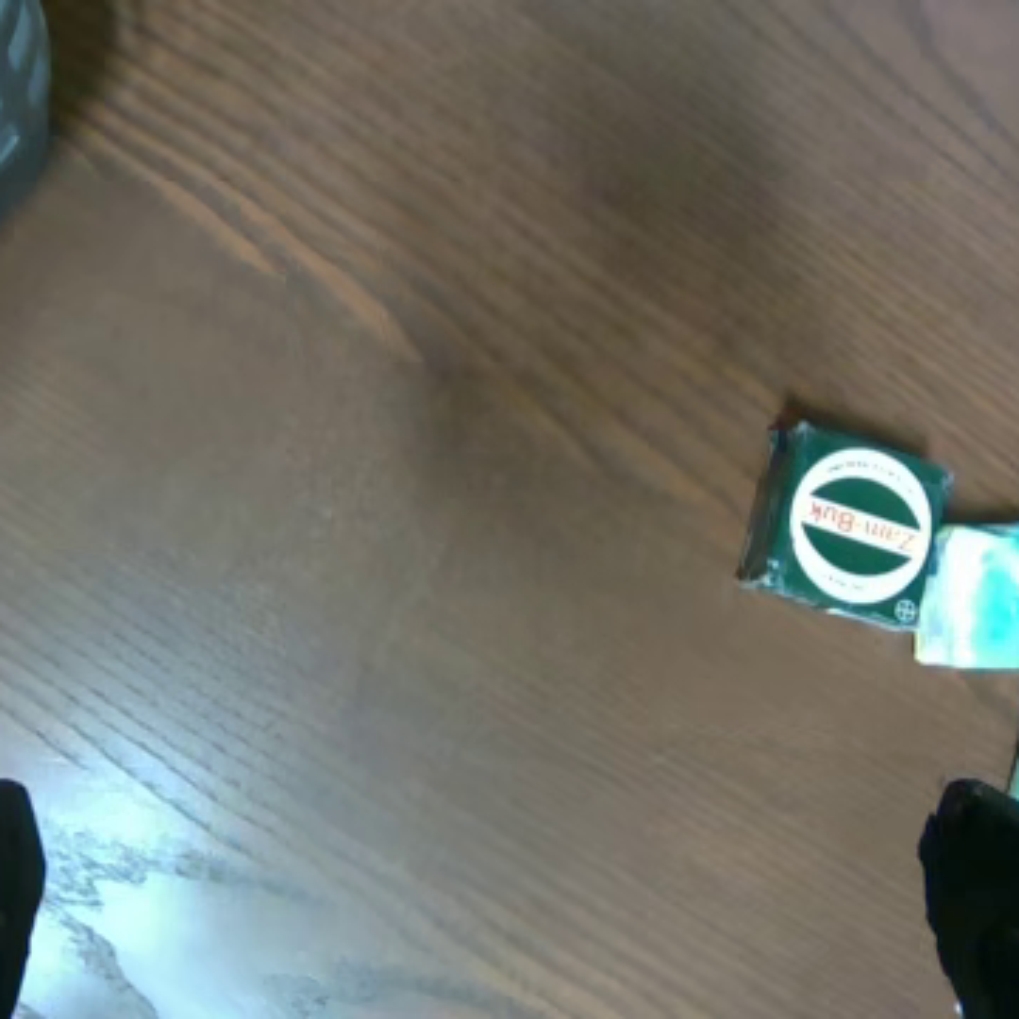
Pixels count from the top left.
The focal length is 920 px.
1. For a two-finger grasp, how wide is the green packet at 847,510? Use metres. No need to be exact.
Approximately 0.06 m.
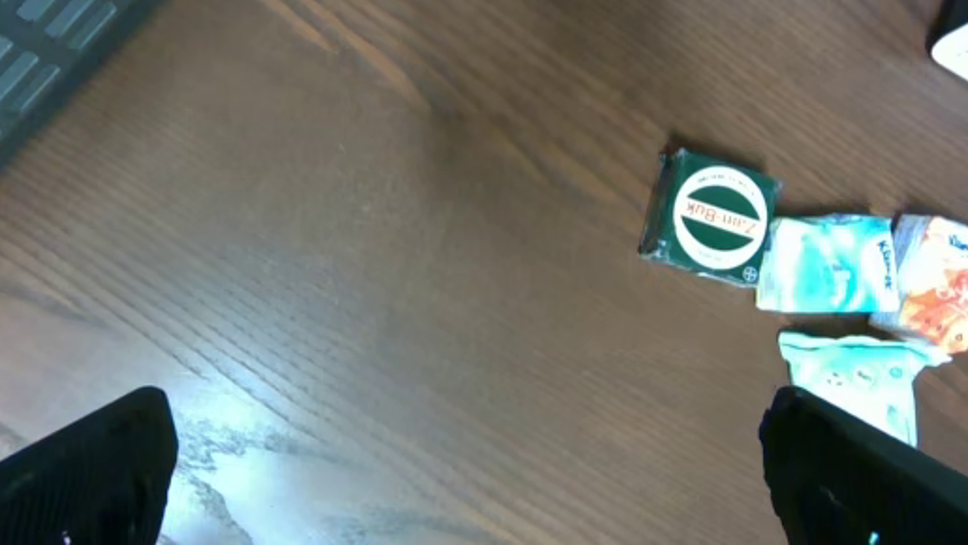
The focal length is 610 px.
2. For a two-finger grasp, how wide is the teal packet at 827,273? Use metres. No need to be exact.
Approximately 0.07 m.
